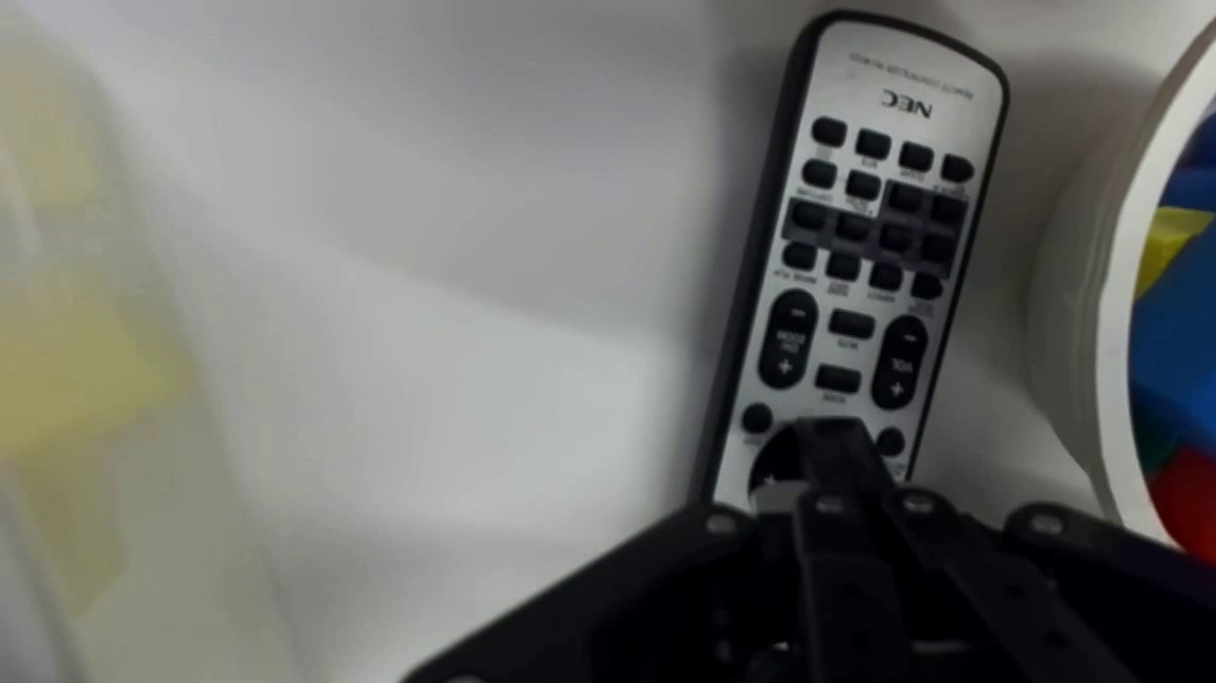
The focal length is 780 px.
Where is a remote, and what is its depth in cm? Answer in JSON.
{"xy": [893, 104], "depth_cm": 16.4}
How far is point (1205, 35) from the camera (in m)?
0.153
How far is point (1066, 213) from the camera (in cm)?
17.9
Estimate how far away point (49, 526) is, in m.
0.155
